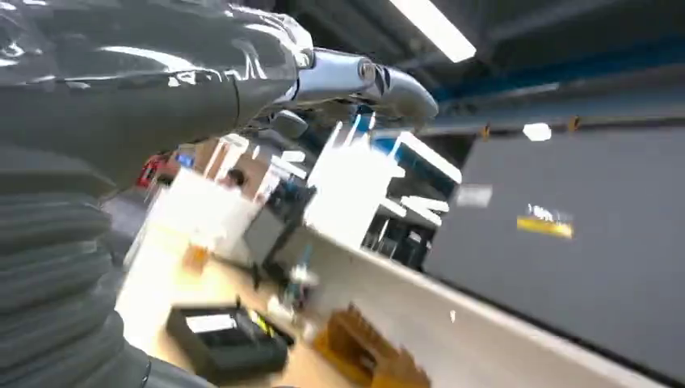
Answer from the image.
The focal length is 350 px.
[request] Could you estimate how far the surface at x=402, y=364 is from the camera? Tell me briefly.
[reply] 61.0 cm, roughly.
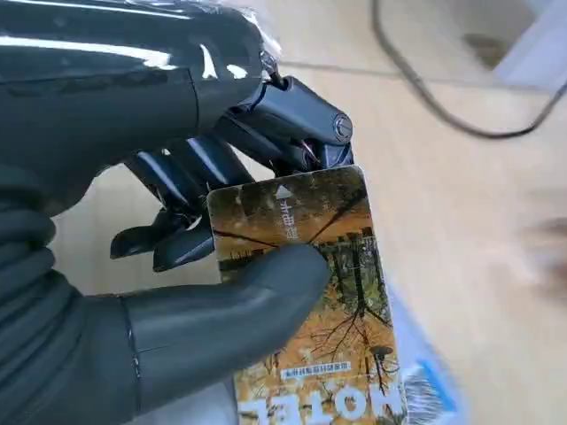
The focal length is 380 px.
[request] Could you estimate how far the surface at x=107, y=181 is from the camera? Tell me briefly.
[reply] 20.1 cm, roughly.
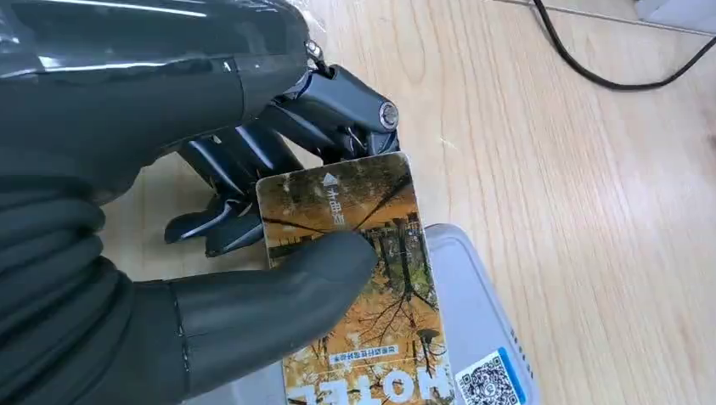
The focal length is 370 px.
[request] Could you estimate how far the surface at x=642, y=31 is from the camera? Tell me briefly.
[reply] 30.8 cm, roughly.
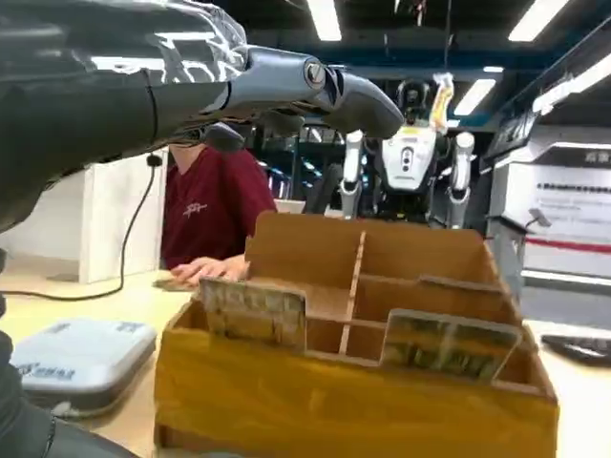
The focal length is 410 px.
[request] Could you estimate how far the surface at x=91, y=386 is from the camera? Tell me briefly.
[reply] 24.5 cm, roughly.
